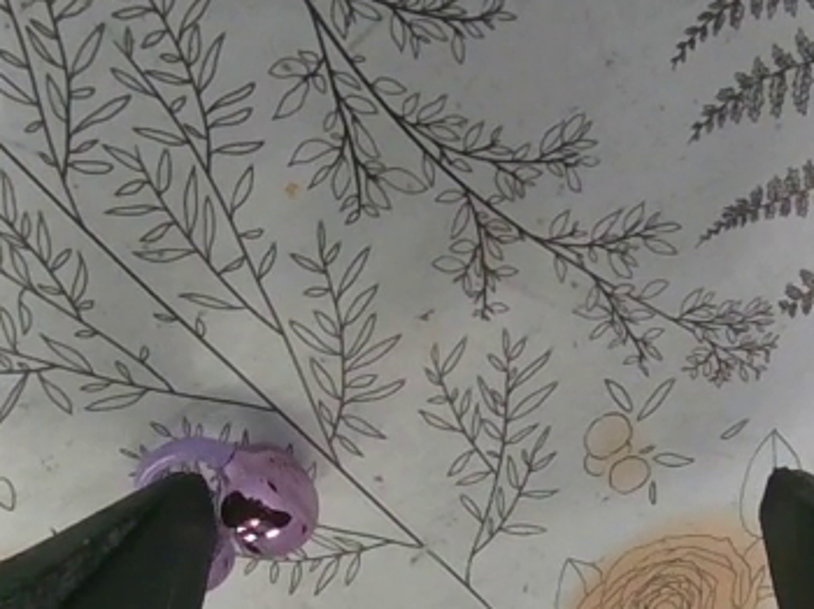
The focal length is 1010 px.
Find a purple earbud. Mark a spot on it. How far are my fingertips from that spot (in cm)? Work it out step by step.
Where the fingertips would meet: at (485, 493), depth ≈ 14.9 cm
Purple earbud: at (266, 491), depth ≈ 16.1 cm
Forward = object depth − fingertip depth = 16.1 − 14.9 = 1.2 cm
Right of the fingertips ≈ -3.5 cm
Down from the fingertips ≈ 0.1 cm
Straight-line distance = √(forward² + right² + down²) = √(1.2² + (-3.5)² + 0.1²) = 3.7 cm
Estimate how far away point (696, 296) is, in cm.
17.3
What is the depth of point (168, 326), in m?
0.152
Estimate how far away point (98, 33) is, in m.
0.130
